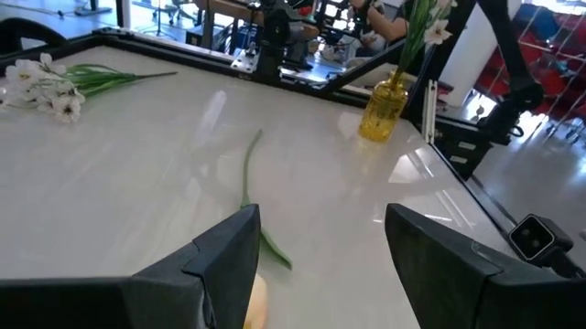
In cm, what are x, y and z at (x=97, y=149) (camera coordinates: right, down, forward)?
(-23.5, -2.1, 34.8)

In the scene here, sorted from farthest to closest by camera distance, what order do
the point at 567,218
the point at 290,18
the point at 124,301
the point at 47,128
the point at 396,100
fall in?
1. the point at 567,218
2. the point at 290,18
3. the point at 396,100
4. the point at 47,128
5. the point at 124,301

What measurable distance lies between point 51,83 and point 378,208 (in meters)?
0.45

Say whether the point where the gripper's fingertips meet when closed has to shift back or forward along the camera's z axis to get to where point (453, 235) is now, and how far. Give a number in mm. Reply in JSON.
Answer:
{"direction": "back", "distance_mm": 32}

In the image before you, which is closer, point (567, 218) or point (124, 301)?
point (124, 301)

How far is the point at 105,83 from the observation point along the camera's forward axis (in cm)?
45.7

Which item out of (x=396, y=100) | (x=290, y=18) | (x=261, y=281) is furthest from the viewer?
(x=290, y=18)

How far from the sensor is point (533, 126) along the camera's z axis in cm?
414.1

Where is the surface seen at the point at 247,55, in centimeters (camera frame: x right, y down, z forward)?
(-12.4, -28.8, 75.9)

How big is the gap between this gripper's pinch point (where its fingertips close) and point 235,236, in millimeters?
41

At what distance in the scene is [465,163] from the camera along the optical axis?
78.3 cm

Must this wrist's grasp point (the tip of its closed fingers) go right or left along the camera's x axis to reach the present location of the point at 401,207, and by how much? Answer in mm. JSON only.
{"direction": "right", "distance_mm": 26}

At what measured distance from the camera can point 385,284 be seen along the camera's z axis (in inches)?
11.49

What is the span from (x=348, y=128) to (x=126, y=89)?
1.343 ft

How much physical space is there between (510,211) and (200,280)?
2785 millimetres

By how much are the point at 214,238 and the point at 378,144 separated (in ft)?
1.75

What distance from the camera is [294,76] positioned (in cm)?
71.2

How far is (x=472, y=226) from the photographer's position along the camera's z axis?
1.373 feet

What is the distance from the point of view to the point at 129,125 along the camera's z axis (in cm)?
40.7

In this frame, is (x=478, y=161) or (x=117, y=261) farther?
(x=478, y=161)

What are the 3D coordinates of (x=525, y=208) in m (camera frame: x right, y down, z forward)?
(1.842, 0.334, 2.359)

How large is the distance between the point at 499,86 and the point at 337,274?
14.226 feet

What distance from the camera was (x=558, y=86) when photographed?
3797 mm

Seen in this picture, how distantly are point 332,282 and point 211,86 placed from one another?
47.2 cm

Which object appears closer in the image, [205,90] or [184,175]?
[184,175]

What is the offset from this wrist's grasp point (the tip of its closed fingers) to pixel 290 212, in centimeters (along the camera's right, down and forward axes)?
(-1.6, 3.3, 23.5)

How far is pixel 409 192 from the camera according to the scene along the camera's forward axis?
0.45 metres
